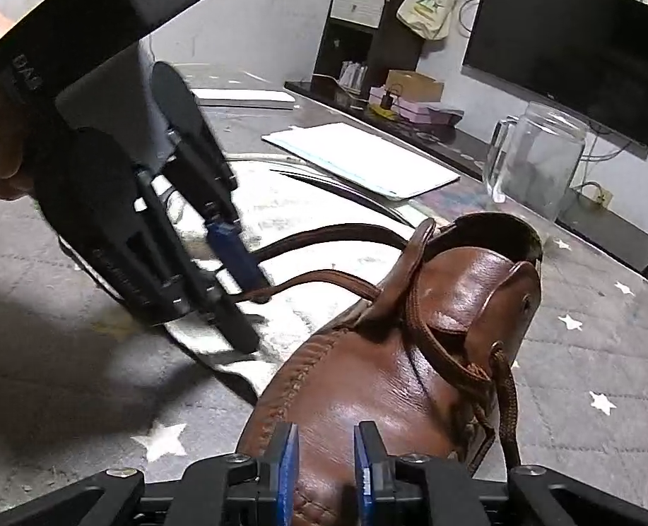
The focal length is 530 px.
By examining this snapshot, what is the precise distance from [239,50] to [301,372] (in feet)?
8.262

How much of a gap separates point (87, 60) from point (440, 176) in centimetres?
53.7

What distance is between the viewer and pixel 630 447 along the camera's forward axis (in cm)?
28.6

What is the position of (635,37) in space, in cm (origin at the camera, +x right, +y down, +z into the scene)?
(138.4, -104.5, 190.9)

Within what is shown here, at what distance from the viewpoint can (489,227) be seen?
330 mm

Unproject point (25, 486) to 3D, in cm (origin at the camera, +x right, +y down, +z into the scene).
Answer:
(-12.5, 9.0, 17.8)

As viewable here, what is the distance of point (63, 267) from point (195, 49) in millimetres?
2232

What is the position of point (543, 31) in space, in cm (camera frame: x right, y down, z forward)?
(104.3, -113.6, 221.2)

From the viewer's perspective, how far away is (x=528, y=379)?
1.073 feet

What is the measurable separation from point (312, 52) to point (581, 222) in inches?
67.51

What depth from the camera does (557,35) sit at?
2168 mm

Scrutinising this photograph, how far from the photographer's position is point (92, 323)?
10.89 inches

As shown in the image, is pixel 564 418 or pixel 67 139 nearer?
pixel 67 139

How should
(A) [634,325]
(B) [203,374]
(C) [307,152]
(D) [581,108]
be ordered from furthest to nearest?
(D) [581,108] > (C) [307,152] > (A) [634,325] > (B) [203,374]

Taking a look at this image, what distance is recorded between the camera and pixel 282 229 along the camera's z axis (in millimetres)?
420

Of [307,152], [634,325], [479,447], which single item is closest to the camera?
[479,447]

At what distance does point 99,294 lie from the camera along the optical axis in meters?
0.300

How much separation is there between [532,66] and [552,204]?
84.82 inches

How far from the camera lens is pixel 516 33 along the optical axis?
2313 mm

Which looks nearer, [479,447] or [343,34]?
[479,447]

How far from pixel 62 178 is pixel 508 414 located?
0.682 ft

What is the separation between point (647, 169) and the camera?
2.048 meters
